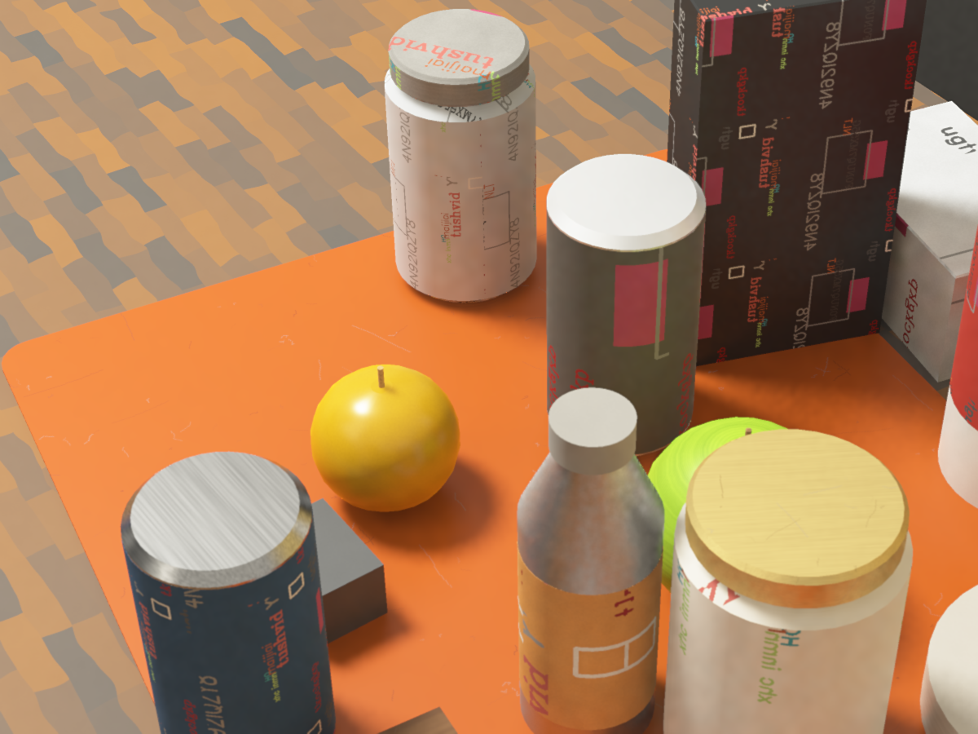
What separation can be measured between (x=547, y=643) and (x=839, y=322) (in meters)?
0.279

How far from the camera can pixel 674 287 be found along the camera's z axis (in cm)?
80.6

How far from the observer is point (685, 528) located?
2.210 ft

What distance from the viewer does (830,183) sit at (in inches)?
33.85

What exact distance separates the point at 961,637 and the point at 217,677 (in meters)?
0.285

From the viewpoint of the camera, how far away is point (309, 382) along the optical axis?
90.8cm

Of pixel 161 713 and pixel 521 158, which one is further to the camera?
pixel 521 158

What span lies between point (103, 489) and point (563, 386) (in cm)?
20.6

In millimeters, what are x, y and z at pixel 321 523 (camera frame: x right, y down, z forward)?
(-68, 64, 798)

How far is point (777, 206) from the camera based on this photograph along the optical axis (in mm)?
861

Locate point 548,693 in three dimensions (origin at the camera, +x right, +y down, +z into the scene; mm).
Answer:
(22, 121, 726)

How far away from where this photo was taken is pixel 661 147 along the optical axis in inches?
41.42

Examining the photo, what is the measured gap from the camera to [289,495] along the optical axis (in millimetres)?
677

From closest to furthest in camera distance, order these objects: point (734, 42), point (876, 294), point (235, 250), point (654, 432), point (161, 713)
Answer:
1. point (161, 713)
2. point (734, 42)
3. point (654, 432)
4. point (876, 294)
5. point (235, 250)

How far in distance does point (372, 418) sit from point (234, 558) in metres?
0.162

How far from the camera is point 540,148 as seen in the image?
41.46 inches

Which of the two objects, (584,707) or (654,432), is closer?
(584,707)

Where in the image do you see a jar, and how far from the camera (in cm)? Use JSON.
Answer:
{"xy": [786, 589], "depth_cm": 63.5}
